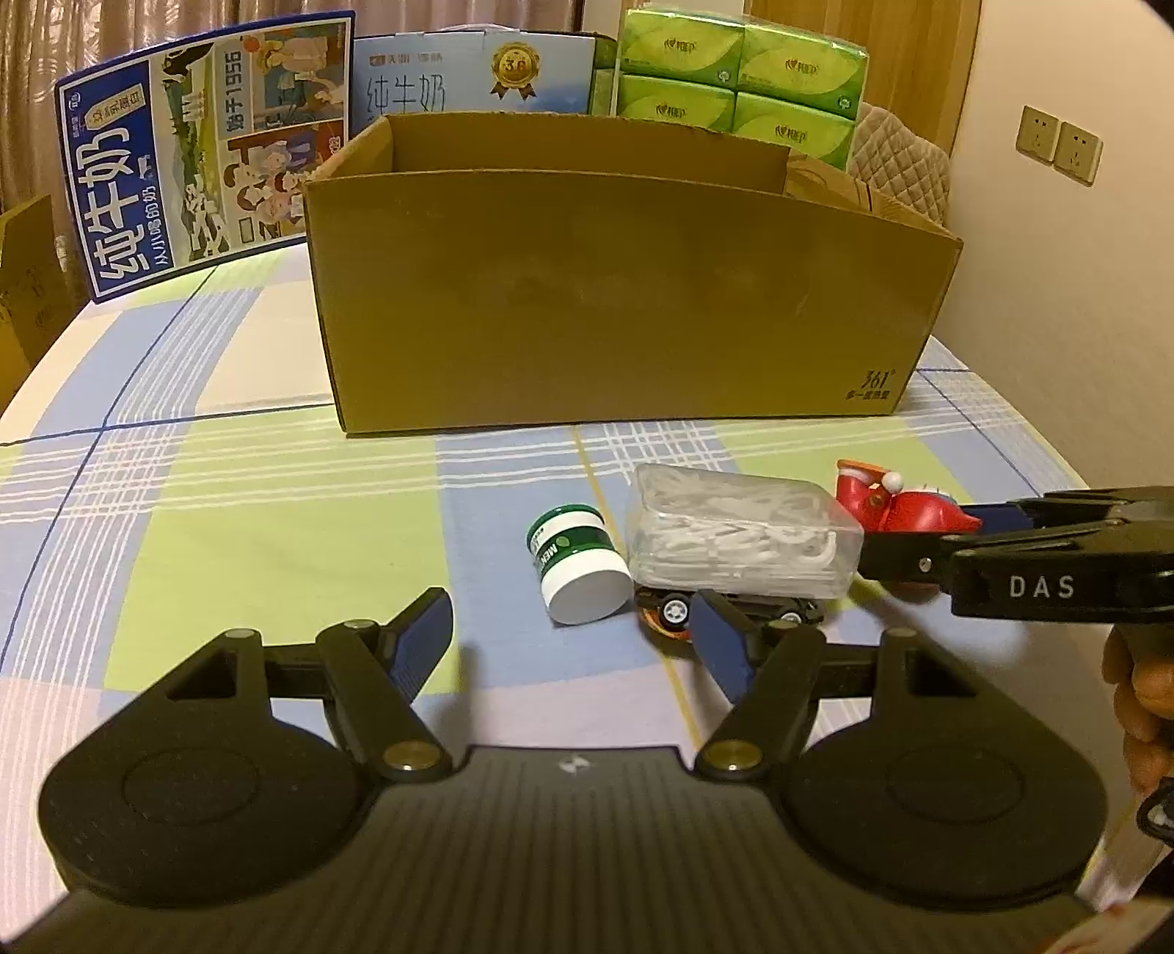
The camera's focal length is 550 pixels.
### When resizing the outline of the cardboard box at 507,269 to match the green-and-white container at 585,577, would a scale factor below 1 be an error?
no

### If the length of the green-and-white container at 585,577 is found by multiplying the length of the cardboard box at 507,269 by some factor, would a factor bigger than 1 be wrong?
yes

